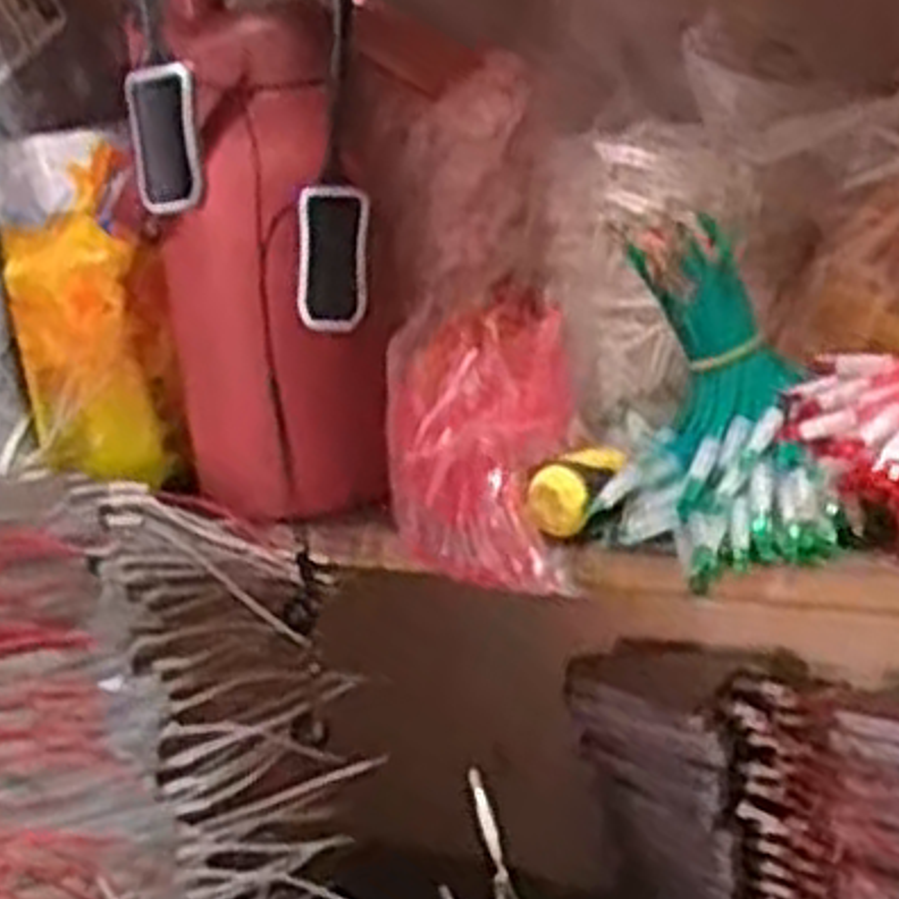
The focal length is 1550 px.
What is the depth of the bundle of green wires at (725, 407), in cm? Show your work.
Opposite edges: (632, 234), (739, 572)
True size: about 12.4 cm
Apparent size = sqrt((739 - 632)^2 + (572 - 234)^2) = 355 px
Depth = focal length * true size / apparent size = 1550 * 12.4 / 355 = 54.1 cm
